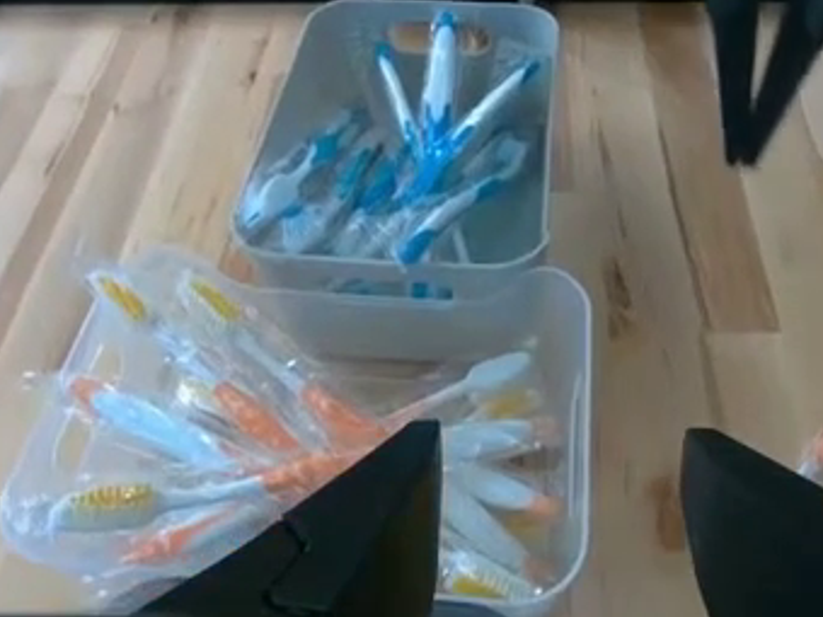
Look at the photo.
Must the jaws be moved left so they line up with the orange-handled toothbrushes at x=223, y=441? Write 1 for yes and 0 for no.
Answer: 1
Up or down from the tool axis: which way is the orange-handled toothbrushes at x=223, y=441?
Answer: Down.
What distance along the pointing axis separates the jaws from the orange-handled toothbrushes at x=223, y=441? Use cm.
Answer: 16.4cm.
